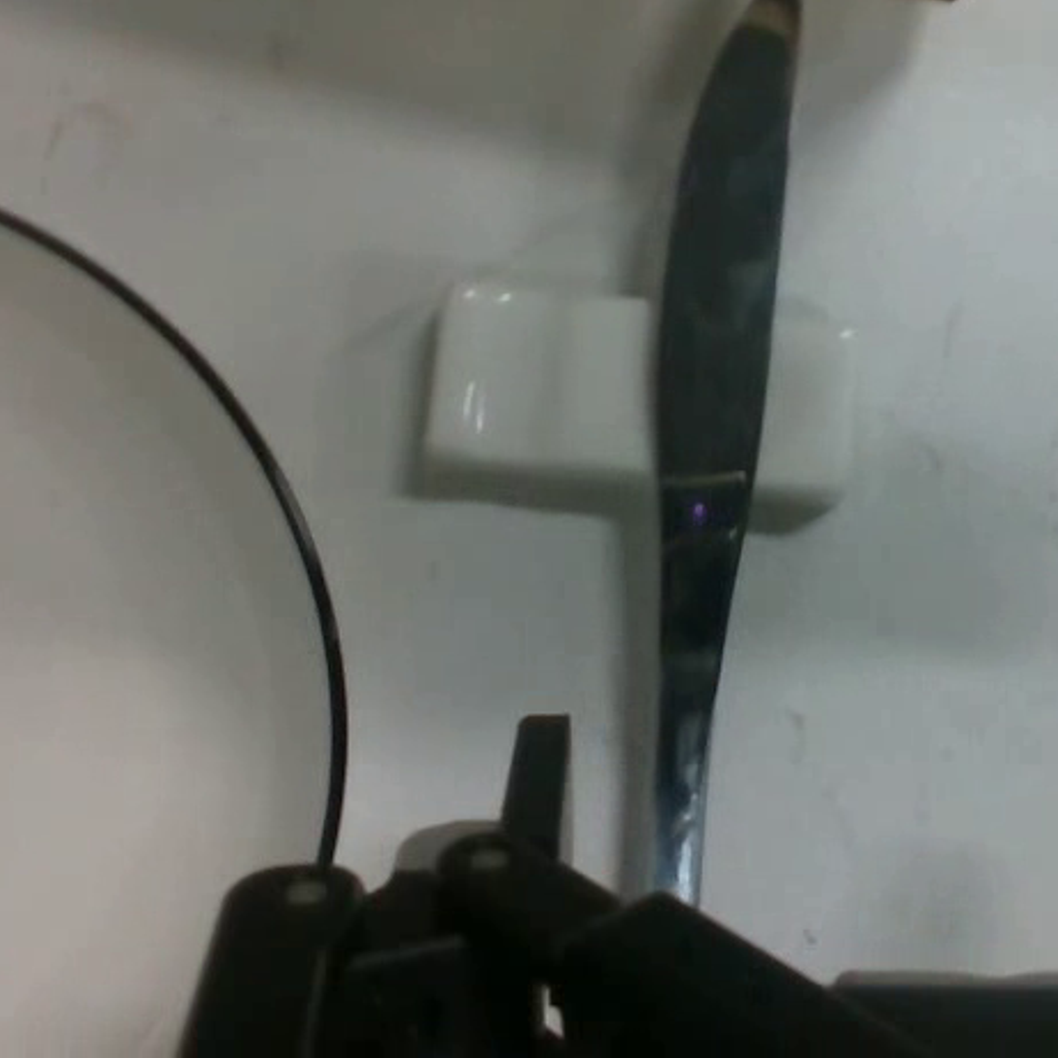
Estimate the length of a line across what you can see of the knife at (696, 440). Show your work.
True span ≈ 1.6 cm
Endpoints: (657, 437), (757, 446)
Apparent span = √((757 − 657)² + (446 − 437)²) = 100 px
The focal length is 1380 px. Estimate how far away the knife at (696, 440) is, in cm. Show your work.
Distance from the camera = focal length × true span / apparent span = 1380 × 1.6 / 100 = 22.1 cm
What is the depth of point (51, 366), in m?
0.23
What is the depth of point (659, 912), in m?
0.11
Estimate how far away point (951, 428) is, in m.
0.24
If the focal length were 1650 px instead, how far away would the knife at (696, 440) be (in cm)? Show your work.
Distance from the camera = focal length × true span / apparent span = 1650 × 1.6 / 100 = 26.4 cm
